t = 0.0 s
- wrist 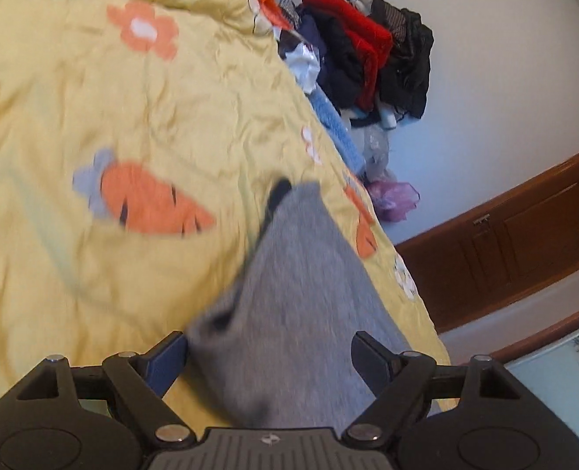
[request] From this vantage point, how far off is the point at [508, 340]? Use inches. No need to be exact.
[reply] Looks like 79 inches.
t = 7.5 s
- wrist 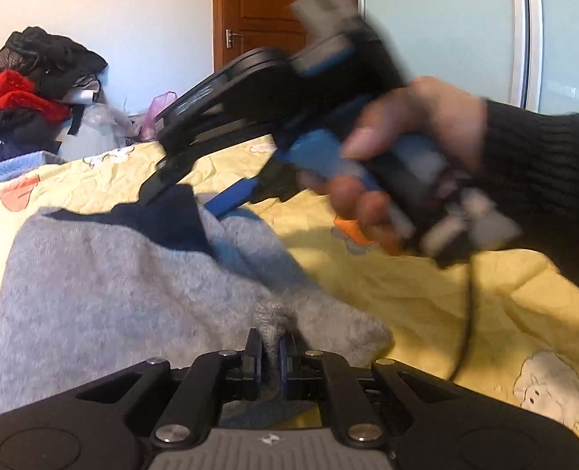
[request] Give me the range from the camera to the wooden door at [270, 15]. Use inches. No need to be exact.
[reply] Depth: 78 inches.
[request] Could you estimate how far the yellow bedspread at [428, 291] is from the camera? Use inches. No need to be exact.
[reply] Approximately 9 inches.
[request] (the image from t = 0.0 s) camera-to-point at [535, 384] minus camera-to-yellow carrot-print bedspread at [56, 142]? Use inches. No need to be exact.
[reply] 34 inches, approximately.
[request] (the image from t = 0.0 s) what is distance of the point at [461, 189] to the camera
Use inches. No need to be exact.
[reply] Looks like 82 inches.
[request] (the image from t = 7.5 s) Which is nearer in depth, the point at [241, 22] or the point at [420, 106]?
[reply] The point at [420, 106] is nearer.
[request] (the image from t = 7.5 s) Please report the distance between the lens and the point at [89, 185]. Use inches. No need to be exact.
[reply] I'd estimate 16 inches.
